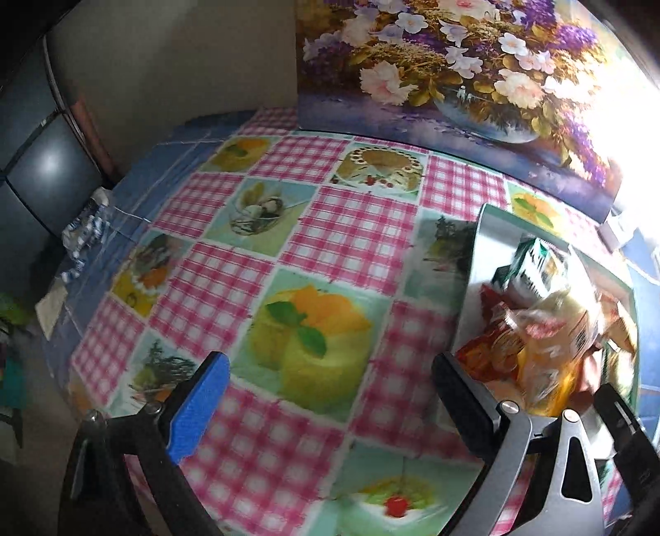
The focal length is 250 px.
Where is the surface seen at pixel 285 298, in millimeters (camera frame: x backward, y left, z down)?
(-235, 41, 14)

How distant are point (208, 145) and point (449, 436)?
59.0 centimetres

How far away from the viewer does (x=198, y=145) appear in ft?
1.42

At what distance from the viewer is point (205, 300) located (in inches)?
9.60

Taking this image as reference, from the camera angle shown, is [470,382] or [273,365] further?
[273,365]

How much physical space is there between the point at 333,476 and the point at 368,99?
18.29 inches

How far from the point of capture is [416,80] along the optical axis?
10.26 inches

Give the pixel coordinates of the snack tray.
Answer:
[474, 264]

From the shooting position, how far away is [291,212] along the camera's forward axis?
290 mm

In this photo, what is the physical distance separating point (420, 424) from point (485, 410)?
130 mm

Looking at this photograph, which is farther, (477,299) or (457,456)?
(477,299)

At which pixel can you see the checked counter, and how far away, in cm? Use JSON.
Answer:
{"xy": [330, 231], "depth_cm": 26.9}

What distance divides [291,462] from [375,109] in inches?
17.80

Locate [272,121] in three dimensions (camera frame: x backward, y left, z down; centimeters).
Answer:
(-43.1, 11.5, -33.1)

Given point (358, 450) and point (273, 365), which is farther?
point (273, 365)

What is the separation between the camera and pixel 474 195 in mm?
278

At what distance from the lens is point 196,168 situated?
38.0 cm

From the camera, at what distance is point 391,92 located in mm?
290

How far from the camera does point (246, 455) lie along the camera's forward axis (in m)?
0.17
